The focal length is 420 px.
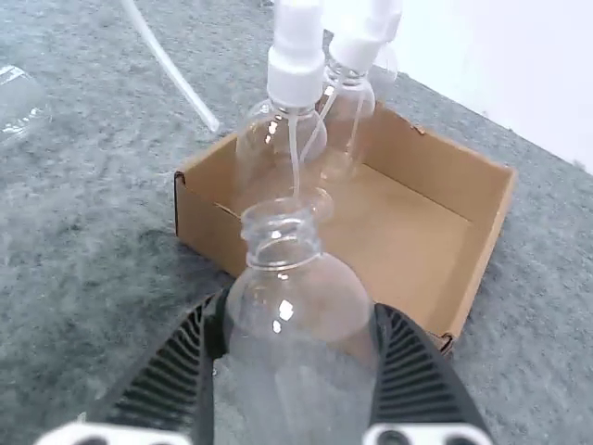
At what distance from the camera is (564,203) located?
30.6 centimetres

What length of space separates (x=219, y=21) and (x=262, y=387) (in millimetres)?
424

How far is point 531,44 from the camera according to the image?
0.393 metres

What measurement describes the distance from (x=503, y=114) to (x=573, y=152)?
76mm

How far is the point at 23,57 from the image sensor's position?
340 millimetres

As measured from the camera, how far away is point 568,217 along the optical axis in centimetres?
29.6

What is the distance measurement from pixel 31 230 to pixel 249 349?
177 mm

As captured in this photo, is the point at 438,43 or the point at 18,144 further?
the point at 438,43

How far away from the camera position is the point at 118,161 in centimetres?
27.7

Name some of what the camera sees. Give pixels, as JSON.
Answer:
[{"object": "open bottle", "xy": [289, 278]}]

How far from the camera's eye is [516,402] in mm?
204

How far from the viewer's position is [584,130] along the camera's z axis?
38.5 centimetres

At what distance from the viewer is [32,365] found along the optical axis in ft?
0.603

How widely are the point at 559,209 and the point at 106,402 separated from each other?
31.8 cm

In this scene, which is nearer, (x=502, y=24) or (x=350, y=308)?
(x=350, y=308)

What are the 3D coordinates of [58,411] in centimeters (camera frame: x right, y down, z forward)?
(-9.7, 7.7, 17.3)

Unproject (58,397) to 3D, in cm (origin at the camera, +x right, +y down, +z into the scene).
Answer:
(-9.8, 7.3, 17.6)
